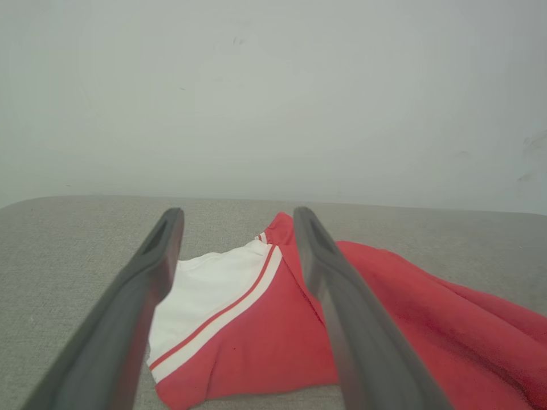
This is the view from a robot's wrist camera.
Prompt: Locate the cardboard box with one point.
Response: I'd need a view that shows the cardboard box, and this one doesn't.

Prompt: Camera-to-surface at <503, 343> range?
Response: 20.9 cm

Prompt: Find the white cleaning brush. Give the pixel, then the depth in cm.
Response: I can't tell, because I don't see any white cleaning brush.

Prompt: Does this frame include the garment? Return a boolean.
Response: true

